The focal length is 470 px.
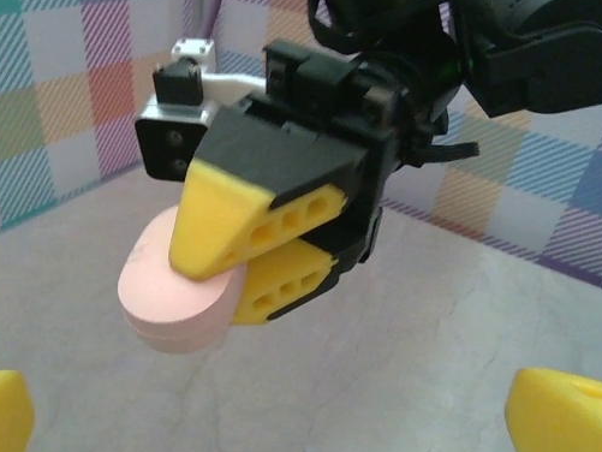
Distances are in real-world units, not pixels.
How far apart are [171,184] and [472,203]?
48.0 centimetres

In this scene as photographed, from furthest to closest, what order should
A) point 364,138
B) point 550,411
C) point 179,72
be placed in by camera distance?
point 179,72
point 364,138
point 550,411

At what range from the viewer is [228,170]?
160 millimetres

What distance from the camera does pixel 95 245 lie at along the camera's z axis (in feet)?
1.95

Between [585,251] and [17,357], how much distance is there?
29.55 inches

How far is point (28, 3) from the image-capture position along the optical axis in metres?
0.55

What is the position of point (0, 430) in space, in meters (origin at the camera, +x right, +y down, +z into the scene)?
(-0.056, 0.039, 0.085)

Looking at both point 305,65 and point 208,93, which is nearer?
point 305,65

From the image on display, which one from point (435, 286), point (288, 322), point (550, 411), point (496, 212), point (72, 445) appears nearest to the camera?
point (550, 411)

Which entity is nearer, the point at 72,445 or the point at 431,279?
the point at 72,445

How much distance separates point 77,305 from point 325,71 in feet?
1.44

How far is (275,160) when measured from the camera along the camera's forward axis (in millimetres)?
165

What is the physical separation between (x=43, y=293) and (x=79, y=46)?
1.155 feet

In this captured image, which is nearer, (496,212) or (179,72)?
(179,72)

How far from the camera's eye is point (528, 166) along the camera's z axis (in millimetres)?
705

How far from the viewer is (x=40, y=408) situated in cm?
40.1

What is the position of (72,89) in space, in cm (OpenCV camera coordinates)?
(-32.7, -19.6, 64.7)

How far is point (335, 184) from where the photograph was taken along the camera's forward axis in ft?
0.55

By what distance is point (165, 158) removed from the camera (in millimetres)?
241

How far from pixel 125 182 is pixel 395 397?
513 mm

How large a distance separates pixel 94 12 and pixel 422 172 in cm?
55.2

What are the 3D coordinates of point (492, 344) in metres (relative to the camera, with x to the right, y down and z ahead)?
(0.215, 0.134, 0.551)

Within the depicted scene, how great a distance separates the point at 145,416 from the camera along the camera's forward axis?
1.348ft
